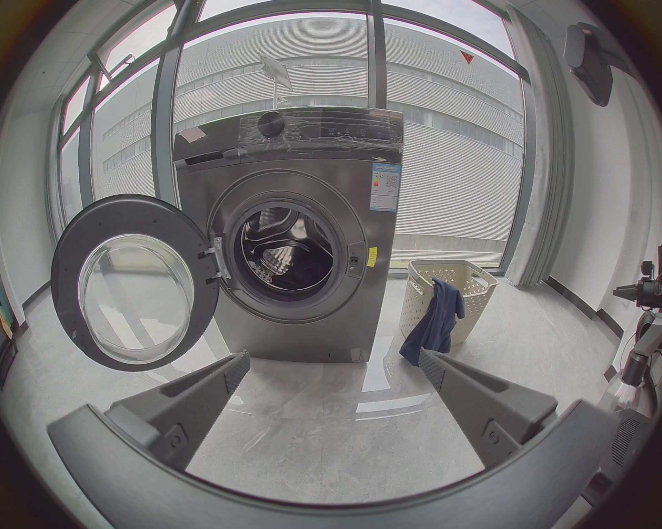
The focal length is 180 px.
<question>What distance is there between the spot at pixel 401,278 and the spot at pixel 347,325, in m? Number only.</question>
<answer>0.904</answer>
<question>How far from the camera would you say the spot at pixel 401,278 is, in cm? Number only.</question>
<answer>132.6</answer>
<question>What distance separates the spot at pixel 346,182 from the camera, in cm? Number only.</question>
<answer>38.3</answer>
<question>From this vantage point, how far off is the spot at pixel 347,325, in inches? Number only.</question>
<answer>22.5</answer>
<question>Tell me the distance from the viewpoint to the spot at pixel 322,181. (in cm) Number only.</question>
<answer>38.2</answer>
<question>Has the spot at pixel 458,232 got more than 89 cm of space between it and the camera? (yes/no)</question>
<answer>Yes</answer>
